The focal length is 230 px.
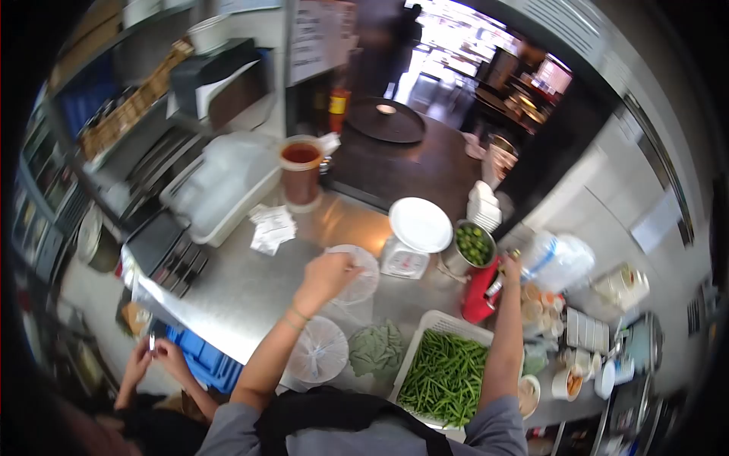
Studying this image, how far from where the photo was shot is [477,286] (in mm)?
651

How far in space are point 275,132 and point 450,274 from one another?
0.704 metres

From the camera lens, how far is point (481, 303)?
60.3cm

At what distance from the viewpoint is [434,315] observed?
1.737ft

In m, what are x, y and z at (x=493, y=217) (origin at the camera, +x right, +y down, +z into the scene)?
(0.384, -0.048, 0.667)

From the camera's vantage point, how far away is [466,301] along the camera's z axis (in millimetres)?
648

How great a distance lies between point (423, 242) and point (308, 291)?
0.304 metres

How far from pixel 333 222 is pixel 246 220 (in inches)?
10.67

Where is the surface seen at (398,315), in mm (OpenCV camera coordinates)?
(77, 239, 644)

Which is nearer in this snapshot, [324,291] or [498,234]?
[324,291]

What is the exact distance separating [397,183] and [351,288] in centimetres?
44.0

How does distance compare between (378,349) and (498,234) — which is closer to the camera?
(378,349)

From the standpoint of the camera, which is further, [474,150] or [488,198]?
[474,150]

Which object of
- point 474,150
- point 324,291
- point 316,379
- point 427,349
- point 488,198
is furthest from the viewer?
point 474,150

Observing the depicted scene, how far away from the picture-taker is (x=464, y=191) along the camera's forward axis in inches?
33.33

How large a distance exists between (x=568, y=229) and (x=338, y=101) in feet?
2.896

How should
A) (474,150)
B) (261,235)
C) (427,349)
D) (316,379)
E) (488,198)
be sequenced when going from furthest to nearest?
(474,150)
(488,198)
(261,235)
(427,349)
(316,379)

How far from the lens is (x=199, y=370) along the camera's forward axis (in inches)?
26.28

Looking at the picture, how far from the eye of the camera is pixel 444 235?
561mm

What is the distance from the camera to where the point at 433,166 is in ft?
2.942

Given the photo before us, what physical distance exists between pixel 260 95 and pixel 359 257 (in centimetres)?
52.2

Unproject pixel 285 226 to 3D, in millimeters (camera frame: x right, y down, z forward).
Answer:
(-253, -17, 651)

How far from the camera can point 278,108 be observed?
0.576 metres
